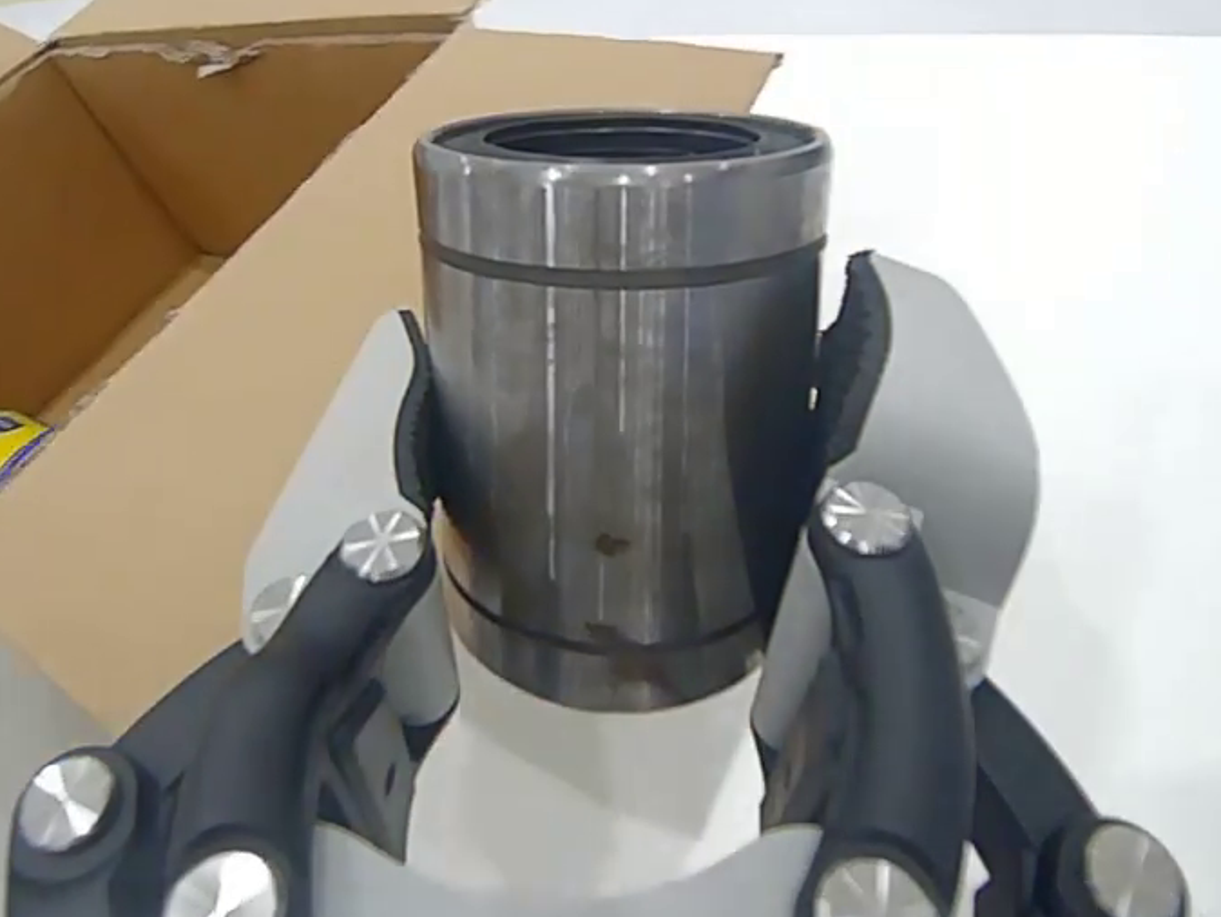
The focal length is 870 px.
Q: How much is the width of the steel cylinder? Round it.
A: 5 cm
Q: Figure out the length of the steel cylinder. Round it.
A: 8 cm
